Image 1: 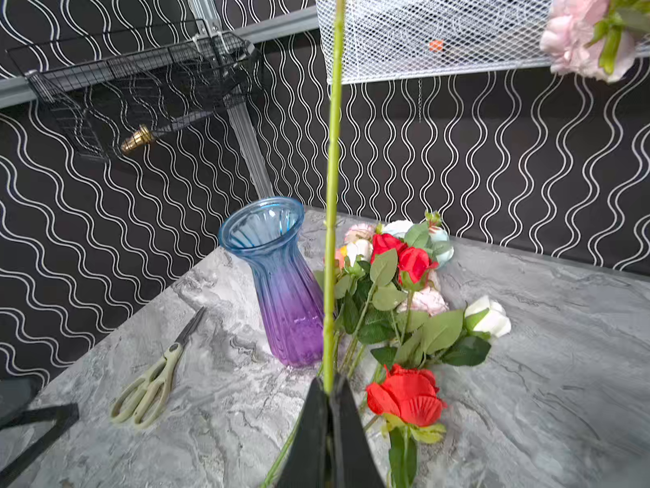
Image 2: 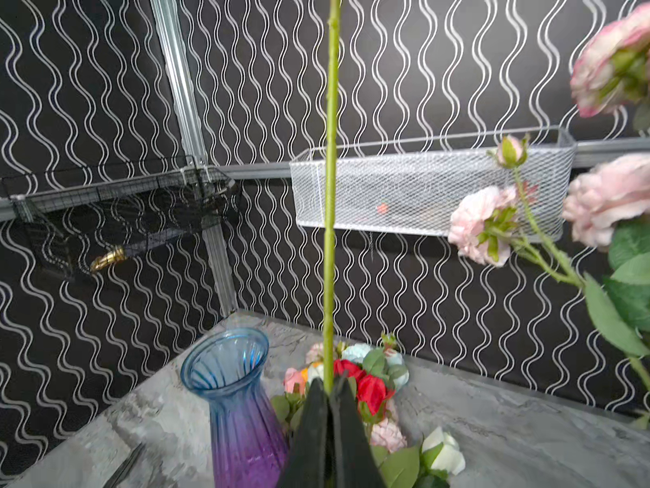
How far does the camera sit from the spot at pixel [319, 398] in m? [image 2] 0.082 meters
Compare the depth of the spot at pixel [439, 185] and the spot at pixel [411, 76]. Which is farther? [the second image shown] the spot at pixel [411, 76]
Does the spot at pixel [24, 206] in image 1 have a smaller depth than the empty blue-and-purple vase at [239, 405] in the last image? no
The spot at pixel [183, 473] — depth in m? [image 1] 0.341 meters
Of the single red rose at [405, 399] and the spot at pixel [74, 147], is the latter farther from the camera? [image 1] yes
